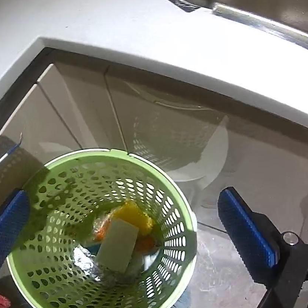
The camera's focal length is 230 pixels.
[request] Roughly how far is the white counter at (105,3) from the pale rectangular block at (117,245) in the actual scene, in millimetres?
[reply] Approx. 427 mm.
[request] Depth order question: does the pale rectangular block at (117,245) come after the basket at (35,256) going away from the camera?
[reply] Yes.
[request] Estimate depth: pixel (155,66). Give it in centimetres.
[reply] Approx. 19.5 cm.
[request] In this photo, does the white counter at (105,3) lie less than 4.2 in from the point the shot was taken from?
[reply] No.
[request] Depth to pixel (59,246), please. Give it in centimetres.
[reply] Approx. 40.7 cm.
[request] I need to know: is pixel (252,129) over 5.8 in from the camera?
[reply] Yes.
